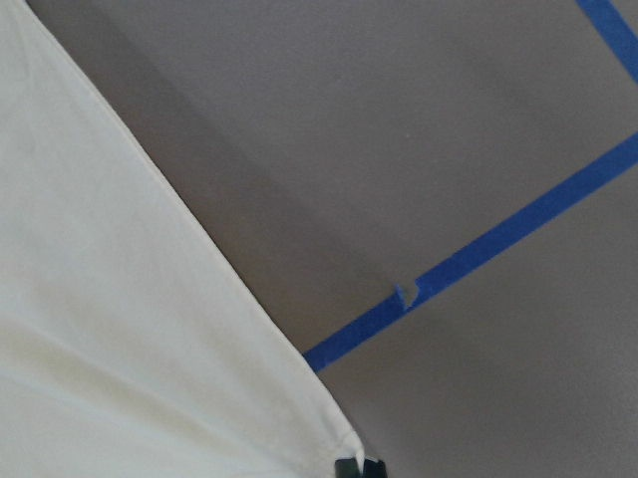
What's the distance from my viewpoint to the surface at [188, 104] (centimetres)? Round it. Roughly 21cm
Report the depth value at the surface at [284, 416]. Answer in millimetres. Roughly 179mm
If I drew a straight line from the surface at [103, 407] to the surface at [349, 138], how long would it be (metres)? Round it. Roughly 0.16m
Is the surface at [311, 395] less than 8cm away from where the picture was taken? No
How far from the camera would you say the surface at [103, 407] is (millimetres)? Roughly 207mm
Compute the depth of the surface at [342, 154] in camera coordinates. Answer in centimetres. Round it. Roughly 20cm
